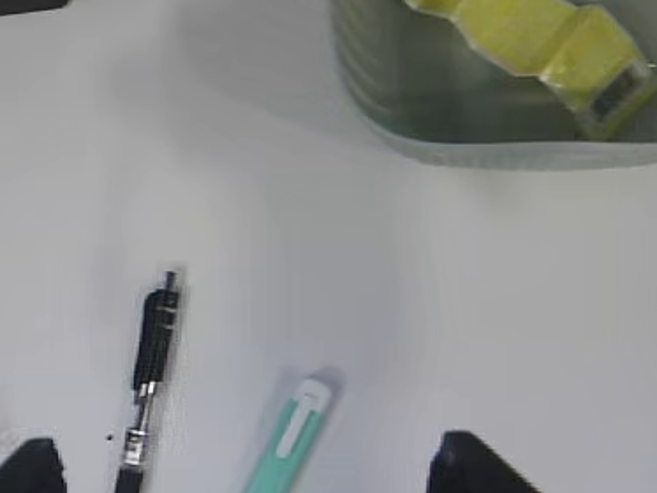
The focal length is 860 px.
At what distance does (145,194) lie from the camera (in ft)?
1.334

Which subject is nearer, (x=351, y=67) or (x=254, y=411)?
(x=351, y=67)

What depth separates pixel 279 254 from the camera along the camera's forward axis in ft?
1.295

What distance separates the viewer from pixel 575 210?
0.380 meters

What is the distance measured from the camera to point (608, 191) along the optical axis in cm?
38.0

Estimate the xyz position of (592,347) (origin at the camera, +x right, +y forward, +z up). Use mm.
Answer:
(110, 373, -43)

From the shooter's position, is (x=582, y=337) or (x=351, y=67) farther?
(x=582, y=337)

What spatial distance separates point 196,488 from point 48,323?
0.107m

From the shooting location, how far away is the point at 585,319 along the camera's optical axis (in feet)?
1.230

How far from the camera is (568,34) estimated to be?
37.4 cm

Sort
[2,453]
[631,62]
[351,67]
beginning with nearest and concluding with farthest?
1. [351,67]
2. [631,62]
3. [2,453]

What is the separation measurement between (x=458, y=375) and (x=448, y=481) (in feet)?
0.909

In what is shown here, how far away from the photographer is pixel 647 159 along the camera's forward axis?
319 mm

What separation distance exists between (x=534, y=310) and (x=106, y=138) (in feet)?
0.698

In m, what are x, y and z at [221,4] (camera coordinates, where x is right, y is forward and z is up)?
(-0.051, 0.412, 0.115)

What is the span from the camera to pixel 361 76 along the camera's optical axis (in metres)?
0.348

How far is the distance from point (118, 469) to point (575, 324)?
0.700 ft

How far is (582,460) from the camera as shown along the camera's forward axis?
368 millimetres

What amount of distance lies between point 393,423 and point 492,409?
0.042m

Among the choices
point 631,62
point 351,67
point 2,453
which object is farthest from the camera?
point 2,453

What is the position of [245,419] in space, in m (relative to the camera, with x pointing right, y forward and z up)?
(-0.037, 0.388, -0.079)

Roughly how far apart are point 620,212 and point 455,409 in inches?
4.24
